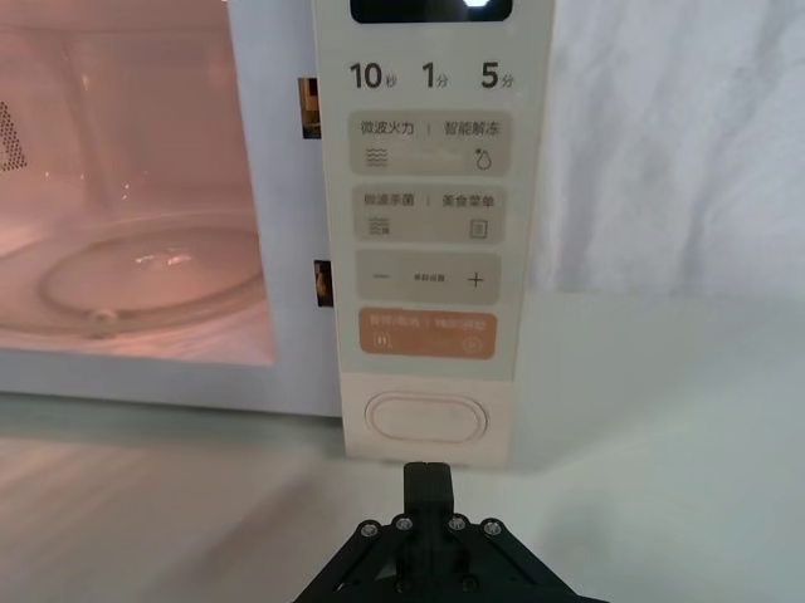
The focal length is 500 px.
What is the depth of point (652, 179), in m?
0.479
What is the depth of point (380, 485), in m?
0.253
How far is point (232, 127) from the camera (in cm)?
48.3
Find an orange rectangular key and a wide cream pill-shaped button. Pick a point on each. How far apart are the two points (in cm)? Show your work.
Orange rectangular key: at (425, 334), depth: about 21.4 cm
Wide cream pill-shaped button: at (425, 417), depth: about 23.4 cm
Offset in the image plane: about 4.1 cm
Depth offset = 23.4 - 21.4 = 2.0 cm
Total distance = sqrt(offset in the image plane^2 + depth offset^2) = sqrt(4.1^2 + 2.0^2) = 4.6 cm
